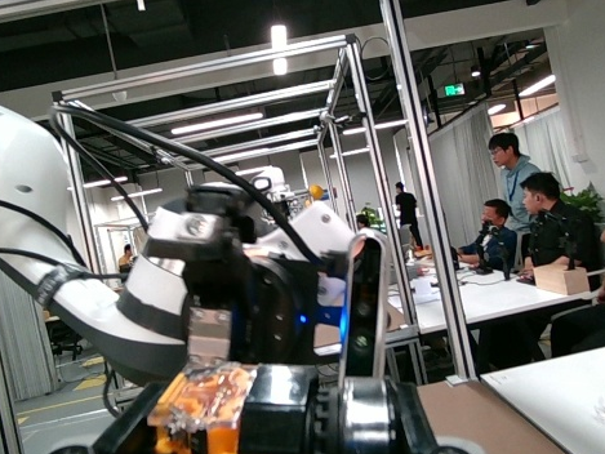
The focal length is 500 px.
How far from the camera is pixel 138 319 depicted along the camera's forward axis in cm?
37.0

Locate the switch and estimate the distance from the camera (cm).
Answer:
(250, 434), 12.5 cm

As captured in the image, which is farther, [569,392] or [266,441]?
[569,392]

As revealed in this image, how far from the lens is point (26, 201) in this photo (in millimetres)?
466

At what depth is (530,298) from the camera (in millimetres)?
2014

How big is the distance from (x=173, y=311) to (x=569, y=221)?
2.097 meters

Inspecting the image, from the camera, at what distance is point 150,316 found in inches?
14.43

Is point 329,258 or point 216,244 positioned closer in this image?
point 216,244

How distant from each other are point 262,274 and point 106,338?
14.8 centimetres

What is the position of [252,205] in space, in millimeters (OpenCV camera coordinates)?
(-33, -14, 334)

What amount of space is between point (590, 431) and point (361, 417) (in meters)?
0.975

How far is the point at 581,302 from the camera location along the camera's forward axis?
205.1 cm

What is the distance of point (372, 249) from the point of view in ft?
0.730

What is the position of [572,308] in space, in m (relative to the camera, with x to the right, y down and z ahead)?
(1.173, 0.357, 2.129)

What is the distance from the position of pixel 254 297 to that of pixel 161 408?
0.561 feet

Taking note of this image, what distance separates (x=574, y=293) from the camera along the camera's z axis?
1.944m

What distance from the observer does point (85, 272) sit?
0.443 metres

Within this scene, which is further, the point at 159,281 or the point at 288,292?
the point at 159,281
